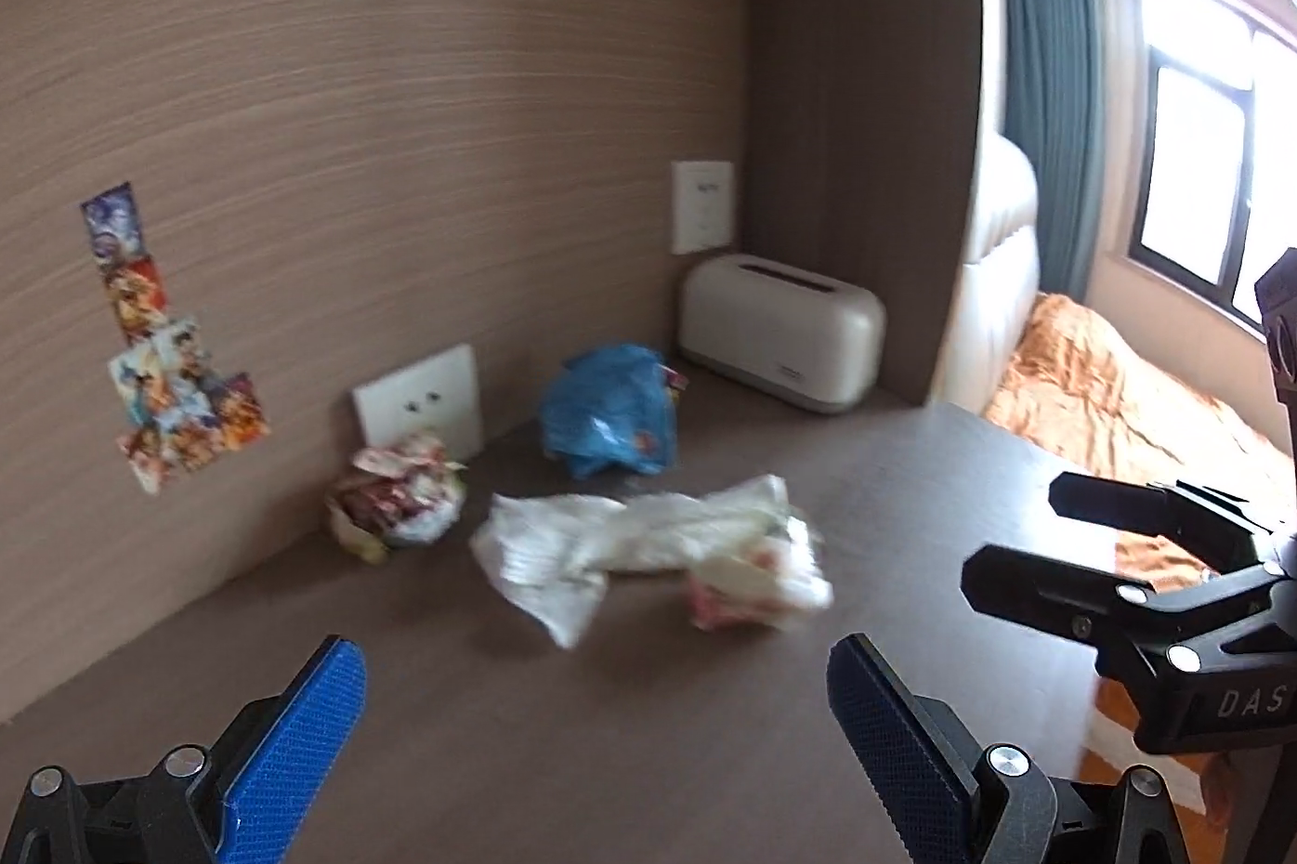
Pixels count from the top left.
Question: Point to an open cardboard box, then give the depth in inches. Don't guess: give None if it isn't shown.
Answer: None

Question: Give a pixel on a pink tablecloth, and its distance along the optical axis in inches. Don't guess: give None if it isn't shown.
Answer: None

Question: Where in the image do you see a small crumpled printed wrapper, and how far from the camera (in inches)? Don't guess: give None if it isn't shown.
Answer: column 395, row 499, 11.9 inches

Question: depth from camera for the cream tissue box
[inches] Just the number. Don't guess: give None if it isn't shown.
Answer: 17.1

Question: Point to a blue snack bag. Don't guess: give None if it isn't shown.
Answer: column 613, row 411

